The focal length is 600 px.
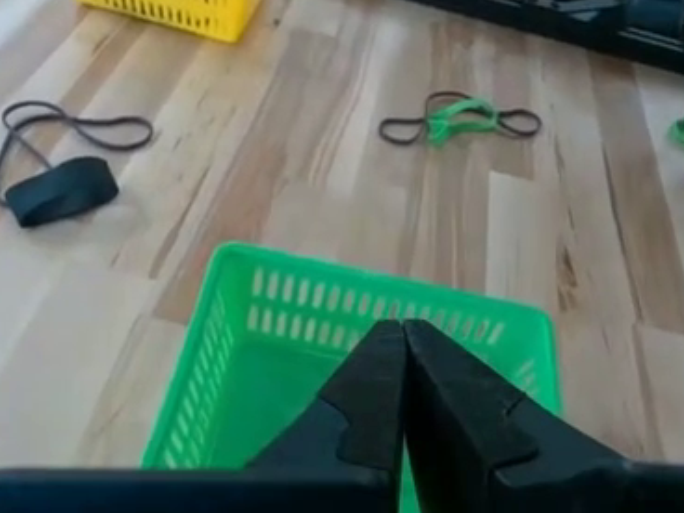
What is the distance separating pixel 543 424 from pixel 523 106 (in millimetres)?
439

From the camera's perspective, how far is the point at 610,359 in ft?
1.083

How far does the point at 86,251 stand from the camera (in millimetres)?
316

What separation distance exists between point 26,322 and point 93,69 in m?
0.199

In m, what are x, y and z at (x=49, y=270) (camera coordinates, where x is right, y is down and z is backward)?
(-0.148, 0.007, -0.305)

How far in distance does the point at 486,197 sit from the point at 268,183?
142mm

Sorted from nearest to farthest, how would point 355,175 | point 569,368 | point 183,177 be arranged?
point 569,368, point 183,177, point 355,175

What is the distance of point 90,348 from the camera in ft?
0.931

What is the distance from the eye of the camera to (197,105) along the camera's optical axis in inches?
15.81

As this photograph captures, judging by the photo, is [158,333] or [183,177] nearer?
[158,333]

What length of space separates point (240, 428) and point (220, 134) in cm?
19.8

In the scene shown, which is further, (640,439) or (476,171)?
(476,171)

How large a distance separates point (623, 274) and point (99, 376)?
30.5 cm

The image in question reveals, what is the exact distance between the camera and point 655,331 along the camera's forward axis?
0.348 metres

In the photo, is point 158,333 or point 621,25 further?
point 621,25

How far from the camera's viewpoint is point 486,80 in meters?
0.481

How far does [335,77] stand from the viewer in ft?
1.469

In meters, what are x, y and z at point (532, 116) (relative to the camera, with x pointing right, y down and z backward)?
(0.147, -0.109, -0.460)

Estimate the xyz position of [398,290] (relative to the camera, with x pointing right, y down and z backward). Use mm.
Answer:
(25, 15, -268)

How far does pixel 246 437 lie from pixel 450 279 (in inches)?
5.81

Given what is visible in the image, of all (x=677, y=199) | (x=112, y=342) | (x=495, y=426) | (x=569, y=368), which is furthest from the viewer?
(x=677, y=199)

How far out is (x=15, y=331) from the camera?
0.925ft

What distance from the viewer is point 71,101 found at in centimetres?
38.2
